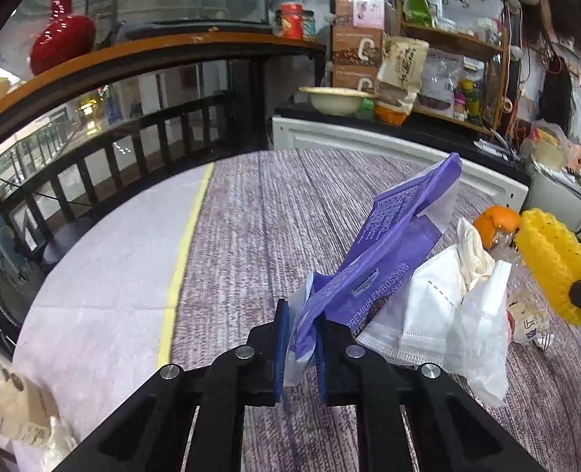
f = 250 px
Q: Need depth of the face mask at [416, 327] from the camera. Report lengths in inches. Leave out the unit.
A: 5.0
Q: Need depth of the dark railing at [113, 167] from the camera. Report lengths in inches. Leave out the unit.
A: 33.2
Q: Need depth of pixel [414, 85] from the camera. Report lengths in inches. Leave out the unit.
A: 19.4
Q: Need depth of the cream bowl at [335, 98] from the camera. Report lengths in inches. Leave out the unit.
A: 23.5
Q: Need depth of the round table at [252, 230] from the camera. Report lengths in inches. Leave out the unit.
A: 11.0
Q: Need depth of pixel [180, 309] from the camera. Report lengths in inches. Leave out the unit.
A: 7.6
